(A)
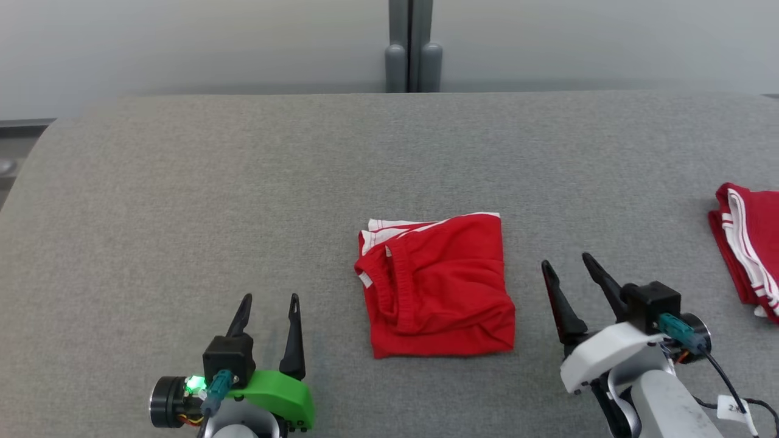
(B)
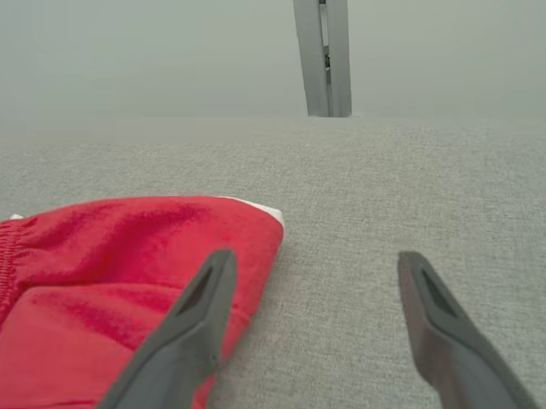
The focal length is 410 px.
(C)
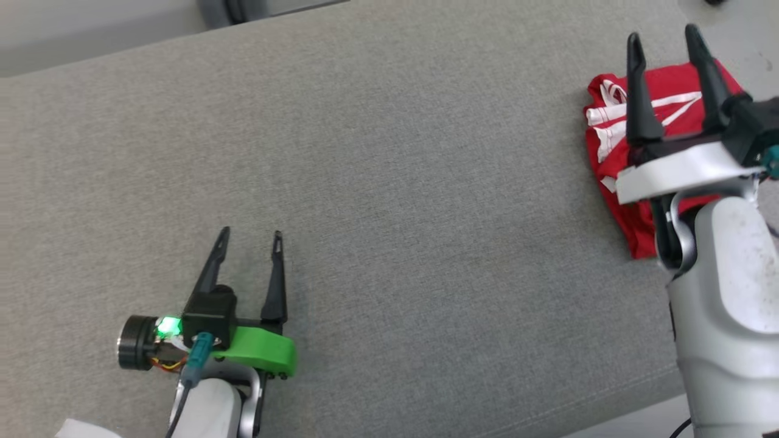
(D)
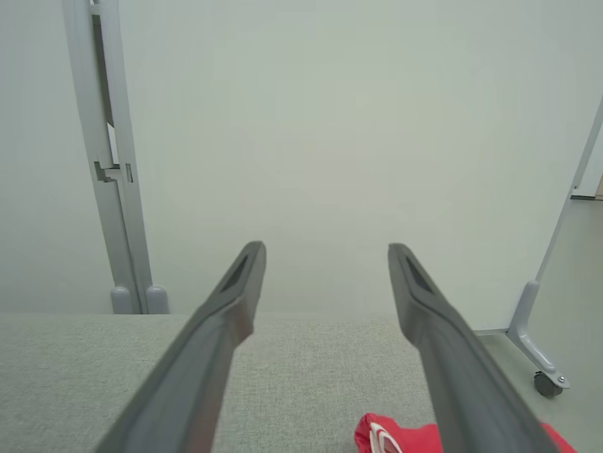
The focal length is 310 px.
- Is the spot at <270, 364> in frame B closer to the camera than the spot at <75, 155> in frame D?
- yes
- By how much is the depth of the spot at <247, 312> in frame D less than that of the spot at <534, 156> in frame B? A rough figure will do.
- 19 cm
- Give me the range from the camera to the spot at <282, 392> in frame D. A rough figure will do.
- 29 cm
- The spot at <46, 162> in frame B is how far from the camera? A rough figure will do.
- 38 cm
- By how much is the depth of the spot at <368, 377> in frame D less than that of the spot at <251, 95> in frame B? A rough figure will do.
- 41 cm
